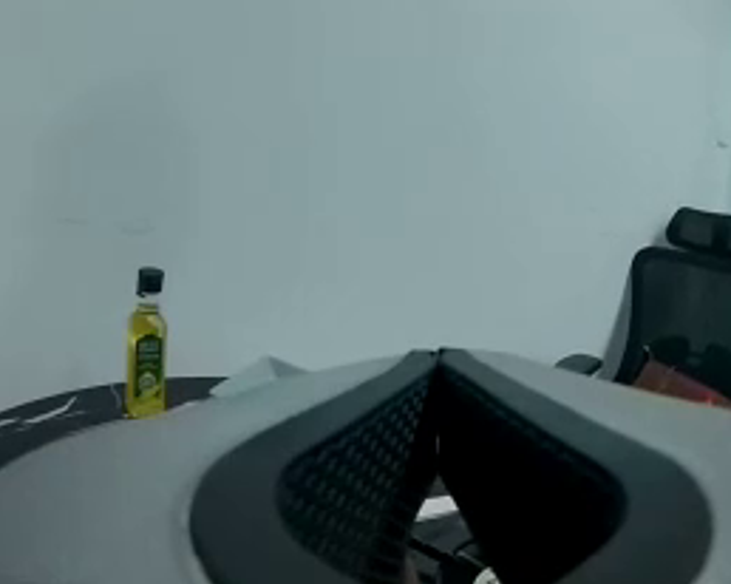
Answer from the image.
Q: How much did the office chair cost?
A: Can't tell from the photo.
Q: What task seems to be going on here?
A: The gripper may be about to reach for the bottle on the table, though it isn't touching it yet.
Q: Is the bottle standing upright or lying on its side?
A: Standing upright.
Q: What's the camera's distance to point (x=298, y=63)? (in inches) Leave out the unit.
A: 32.2
